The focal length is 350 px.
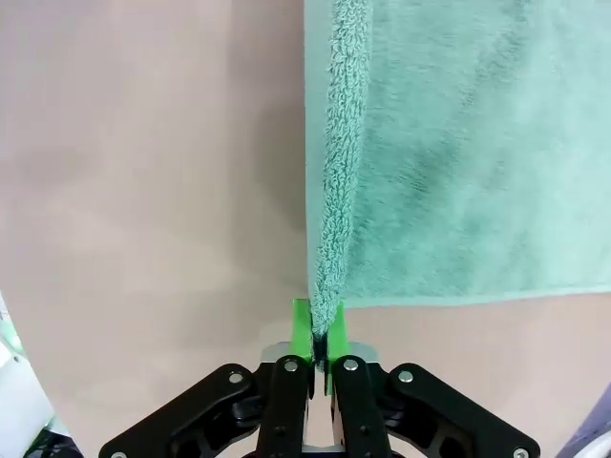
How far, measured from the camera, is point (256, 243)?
0.550 feet

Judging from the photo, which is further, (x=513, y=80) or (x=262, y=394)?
(x=513, y=80)

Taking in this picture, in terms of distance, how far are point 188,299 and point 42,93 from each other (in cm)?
13.8

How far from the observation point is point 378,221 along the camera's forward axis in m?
0.159

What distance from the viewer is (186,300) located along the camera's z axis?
0.177m

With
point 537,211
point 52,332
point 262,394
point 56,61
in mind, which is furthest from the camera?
point 52,332

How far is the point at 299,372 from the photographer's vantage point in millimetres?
101

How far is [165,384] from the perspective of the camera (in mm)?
201

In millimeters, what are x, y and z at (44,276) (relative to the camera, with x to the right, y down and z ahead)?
(-160, 25, 166)

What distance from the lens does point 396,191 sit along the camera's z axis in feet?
0.503

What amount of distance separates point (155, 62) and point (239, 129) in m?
0.051

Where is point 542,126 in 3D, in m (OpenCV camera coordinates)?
(0.121, -0.056, 0.142)

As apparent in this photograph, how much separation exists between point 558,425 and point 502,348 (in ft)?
0.728

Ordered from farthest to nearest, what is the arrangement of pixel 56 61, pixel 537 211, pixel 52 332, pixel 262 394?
pixel 52 332 → pixel 537 211 → pixel 56 61 → pixel 262 394

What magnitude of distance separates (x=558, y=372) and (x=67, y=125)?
405mm

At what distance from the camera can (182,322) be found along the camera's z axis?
183 millimetres

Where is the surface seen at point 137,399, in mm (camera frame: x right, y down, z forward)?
(-120, 117, 206)

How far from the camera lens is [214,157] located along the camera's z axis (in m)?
0.150

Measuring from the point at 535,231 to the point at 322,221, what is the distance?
0.422 feet

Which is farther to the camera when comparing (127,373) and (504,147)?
(127,373)

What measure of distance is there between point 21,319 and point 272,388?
0.678 feet

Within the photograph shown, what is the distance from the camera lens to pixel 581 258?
0.585ft

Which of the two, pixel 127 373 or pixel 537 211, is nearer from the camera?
pixel 537 211
